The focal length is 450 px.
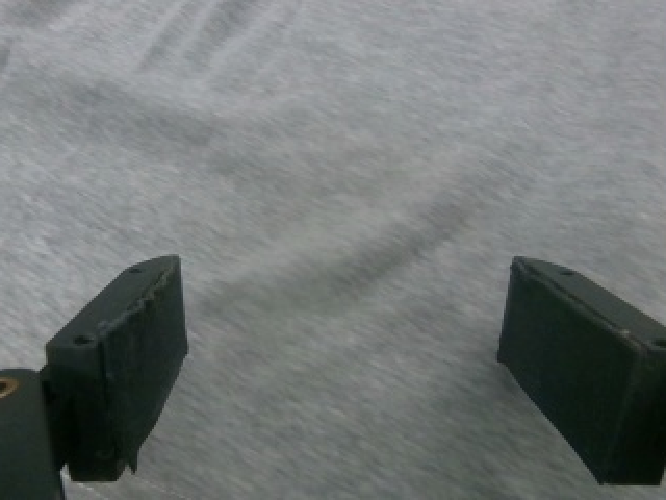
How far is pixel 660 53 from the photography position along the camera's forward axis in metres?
0.167

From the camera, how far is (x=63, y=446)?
60 millimetres

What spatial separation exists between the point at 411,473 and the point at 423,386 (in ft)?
0.066

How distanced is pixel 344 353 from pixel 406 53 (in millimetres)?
113

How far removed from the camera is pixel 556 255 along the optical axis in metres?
0.130

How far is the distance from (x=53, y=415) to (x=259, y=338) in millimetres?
62

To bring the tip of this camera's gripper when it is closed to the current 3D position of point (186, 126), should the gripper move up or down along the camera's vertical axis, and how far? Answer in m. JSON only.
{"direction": "up", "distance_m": 0.048}

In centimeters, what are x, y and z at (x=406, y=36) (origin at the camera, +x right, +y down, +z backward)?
(2.7, -8.0, -17.1)

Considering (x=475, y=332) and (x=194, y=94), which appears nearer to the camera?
(x=475, y=332)

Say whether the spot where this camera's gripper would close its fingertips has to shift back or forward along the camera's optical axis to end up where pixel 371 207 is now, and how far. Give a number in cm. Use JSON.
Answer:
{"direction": "forward", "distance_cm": 2.3}

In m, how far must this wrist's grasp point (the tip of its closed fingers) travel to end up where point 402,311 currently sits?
0.022

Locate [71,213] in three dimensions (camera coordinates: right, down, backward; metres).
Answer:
(-0.081, -0.011, -0.134)

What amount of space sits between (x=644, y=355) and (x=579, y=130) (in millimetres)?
106

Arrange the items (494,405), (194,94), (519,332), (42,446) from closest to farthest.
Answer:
(42,446), (519,332), (494,405), (194,94)

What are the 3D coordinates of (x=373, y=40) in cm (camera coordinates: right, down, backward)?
(1.5, -7.8, -16.9)

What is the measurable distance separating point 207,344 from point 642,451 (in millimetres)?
91

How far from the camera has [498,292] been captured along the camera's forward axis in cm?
12.5

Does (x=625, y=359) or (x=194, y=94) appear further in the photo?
(x=194, y=94)

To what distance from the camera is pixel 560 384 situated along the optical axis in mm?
79

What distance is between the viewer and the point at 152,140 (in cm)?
14.7

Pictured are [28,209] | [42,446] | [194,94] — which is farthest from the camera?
[194,94]

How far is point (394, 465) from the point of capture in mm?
105

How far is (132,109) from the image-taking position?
152 mm

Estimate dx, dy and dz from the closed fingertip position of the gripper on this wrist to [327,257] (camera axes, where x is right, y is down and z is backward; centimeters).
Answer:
(-0.2, -0.4, -1.6)

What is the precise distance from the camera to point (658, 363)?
2.53 inches

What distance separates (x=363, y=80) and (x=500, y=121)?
0.158ft

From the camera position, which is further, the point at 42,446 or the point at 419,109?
the point at 419,109
